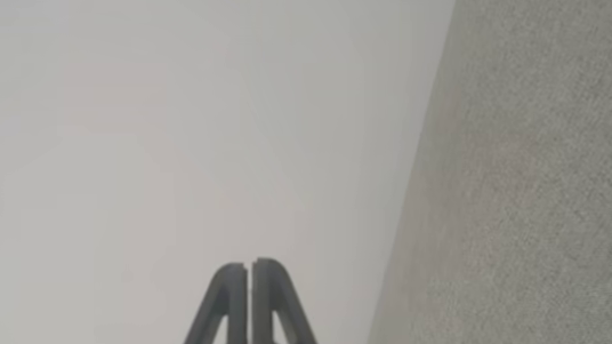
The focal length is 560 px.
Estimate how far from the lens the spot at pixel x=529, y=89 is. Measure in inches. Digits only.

10.5

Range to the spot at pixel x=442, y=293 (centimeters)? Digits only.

34.7

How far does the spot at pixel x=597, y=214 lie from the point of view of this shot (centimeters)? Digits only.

21.3

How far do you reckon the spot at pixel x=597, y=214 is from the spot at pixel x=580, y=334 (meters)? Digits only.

0.045

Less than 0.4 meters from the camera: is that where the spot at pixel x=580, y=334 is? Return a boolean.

True

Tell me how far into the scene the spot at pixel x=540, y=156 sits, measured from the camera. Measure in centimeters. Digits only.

25.2

